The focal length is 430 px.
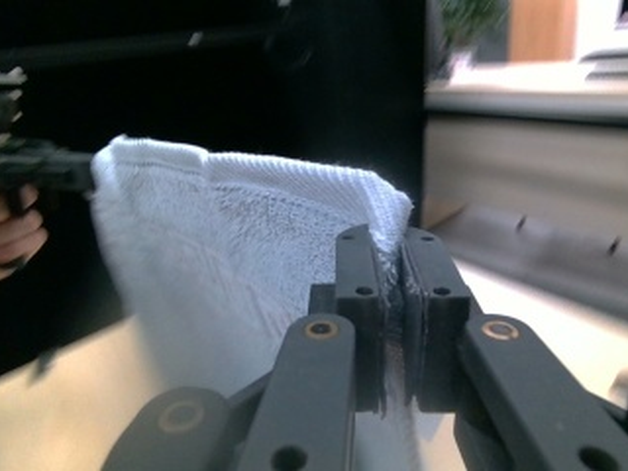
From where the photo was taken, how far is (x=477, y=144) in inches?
65.15

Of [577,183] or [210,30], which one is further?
[577,183]

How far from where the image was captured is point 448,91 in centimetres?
135.3

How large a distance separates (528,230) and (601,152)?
0.77 metres

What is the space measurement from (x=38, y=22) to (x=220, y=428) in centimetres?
101.0

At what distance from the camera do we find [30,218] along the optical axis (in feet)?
1.23

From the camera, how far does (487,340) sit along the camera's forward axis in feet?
0.21

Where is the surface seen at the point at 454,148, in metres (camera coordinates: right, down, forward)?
(0.590, -0.366, 1.743)

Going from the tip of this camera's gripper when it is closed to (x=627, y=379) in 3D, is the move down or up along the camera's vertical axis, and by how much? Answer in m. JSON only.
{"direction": "down", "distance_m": 0.138}

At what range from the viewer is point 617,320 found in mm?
1387

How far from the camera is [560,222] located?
1.50 meters

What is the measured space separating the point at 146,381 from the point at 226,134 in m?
0.71

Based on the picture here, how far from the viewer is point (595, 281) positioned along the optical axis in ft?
5.21

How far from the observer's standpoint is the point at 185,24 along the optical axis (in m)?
0.96

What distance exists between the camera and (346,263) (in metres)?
0.09

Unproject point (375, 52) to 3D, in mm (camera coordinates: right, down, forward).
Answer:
(177, -520, 1195)

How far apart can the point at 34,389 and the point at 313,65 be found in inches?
36.47

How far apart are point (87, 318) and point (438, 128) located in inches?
56.67

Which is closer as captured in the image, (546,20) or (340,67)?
(340,67)

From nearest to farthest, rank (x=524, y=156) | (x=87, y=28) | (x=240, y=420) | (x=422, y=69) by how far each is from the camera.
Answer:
(x=240, y=420)
(x=87, y=28)
(x=422, y=69)
(x=524, y=156)

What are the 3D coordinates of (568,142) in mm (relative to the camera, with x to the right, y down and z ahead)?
(860, -315, 1372)

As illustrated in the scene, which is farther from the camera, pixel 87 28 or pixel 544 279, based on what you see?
pixel 544 279

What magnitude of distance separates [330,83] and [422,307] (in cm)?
117.3

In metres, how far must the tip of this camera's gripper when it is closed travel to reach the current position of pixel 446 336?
0.04

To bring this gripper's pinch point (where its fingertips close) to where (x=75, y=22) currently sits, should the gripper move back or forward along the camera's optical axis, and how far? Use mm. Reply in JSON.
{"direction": "forward", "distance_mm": 744}

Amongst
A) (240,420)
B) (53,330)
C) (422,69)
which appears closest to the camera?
(240,420)

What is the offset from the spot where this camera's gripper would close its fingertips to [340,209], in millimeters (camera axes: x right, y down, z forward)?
(-9, -15, 25)
